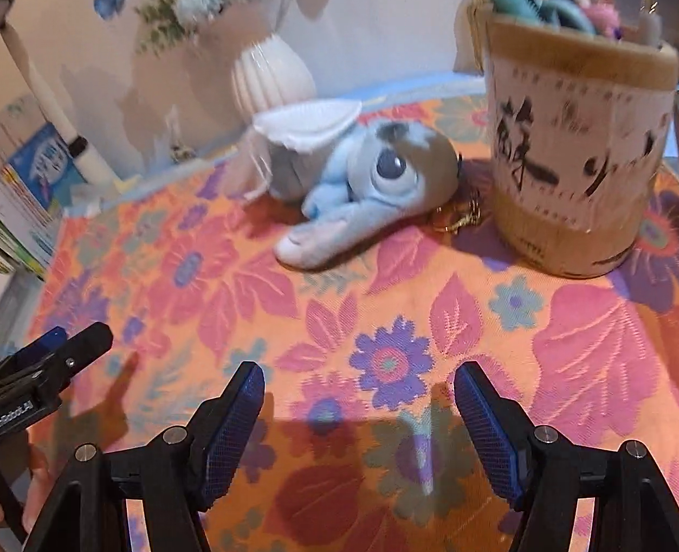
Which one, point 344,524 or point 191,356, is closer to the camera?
point 344,524

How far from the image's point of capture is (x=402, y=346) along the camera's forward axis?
0.16 m

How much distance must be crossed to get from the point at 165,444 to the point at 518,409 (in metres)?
0.10

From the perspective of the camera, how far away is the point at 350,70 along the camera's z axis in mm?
387

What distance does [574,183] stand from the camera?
0.11m

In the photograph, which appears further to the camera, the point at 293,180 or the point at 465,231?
the point at 293,180

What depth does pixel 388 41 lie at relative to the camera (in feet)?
1.15

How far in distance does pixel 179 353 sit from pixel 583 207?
0.797ft

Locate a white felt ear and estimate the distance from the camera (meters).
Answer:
[309,126], 0.195 meters

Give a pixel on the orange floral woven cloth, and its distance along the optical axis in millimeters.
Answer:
[407, 319], 165 millimeters

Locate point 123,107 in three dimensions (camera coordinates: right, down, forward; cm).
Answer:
(-35.5, -27.4, 41.1)

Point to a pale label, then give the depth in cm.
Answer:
[577, 155], 9.8 cm

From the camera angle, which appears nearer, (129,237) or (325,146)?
(325,146)

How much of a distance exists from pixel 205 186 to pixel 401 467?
337mm

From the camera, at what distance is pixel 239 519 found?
0.404ft

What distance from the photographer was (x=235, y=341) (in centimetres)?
19.3

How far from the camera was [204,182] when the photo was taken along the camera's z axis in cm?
35.1

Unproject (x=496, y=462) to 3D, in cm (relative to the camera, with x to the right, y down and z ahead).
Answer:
(4.0, 4.8, 7.0)

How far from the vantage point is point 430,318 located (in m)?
0.16

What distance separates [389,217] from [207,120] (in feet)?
1.32
